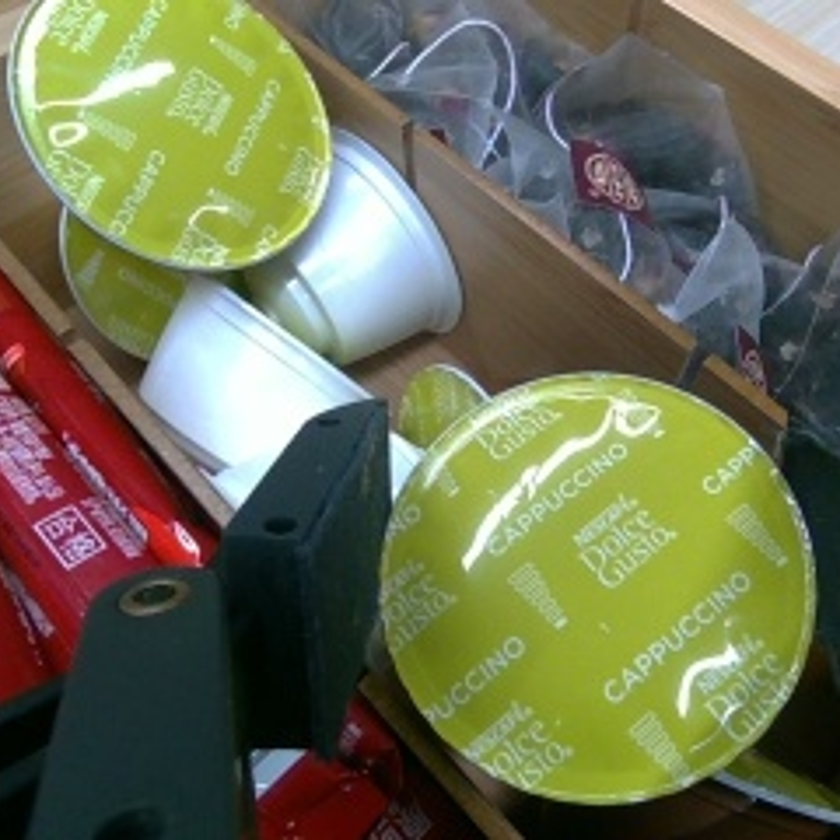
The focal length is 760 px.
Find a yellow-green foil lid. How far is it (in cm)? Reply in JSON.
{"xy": [600, 568], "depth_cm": 8.2}
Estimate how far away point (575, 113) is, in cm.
17.0
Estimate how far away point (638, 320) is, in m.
0.13
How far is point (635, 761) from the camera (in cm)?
7.5
